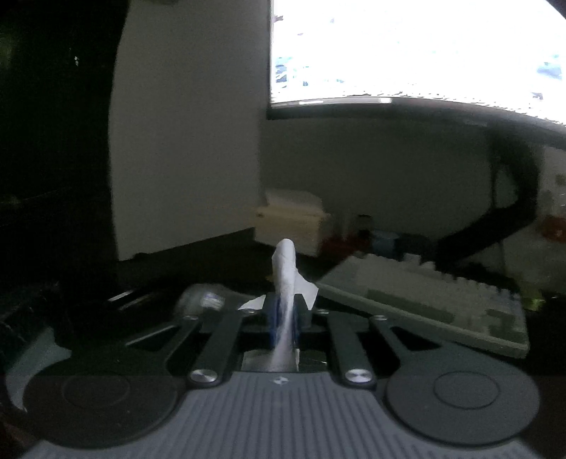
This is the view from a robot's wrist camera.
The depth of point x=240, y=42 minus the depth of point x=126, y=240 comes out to -13.8 inches.
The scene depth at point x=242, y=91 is 29.2 inches.
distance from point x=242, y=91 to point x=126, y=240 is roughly 32.1 inches
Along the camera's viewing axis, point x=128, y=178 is 39.4 inches out.
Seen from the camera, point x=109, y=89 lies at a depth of 33.7 inches.
